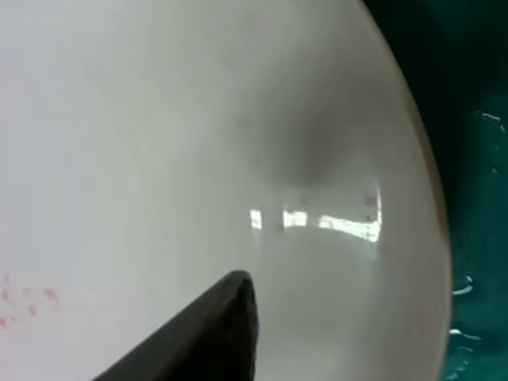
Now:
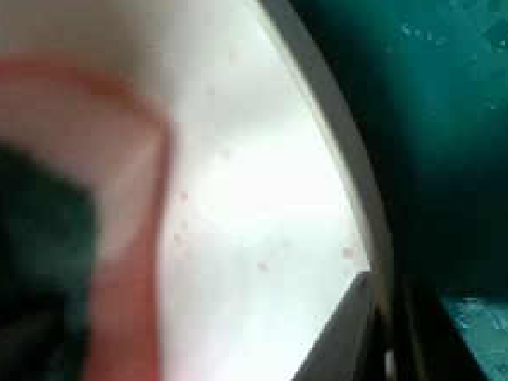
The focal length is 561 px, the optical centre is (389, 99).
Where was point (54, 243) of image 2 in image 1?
out of view
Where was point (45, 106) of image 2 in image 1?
out of view
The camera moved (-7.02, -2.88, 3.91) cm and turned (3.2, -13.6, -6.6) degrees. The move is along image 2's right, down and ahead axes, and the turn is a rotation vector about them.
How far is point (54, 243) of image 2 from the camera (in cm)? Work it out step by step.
Same point in image 1: out of view, so can't triangulate
Depth ≈ 11.5 cm
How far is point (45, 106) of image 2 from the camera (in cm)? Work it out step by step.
Same point in image 1: out of view, so can't triangulate
Depth ≈ 11.8 cm
